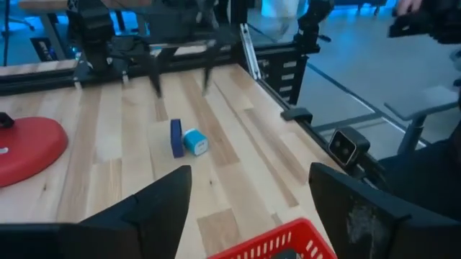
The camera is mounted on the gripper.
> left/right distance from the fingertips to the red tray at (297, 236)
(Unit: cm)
Right: 5.5 centimeters.
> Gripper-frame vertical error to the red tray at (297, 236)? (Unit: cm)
Down: 12.4 centimeters.
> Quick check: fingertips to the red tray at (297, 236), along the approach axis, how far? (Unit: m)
0.088 meters.
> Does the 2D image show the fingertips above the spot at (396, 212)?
Yes.
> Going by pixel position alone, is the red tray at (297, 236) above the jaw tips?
No.
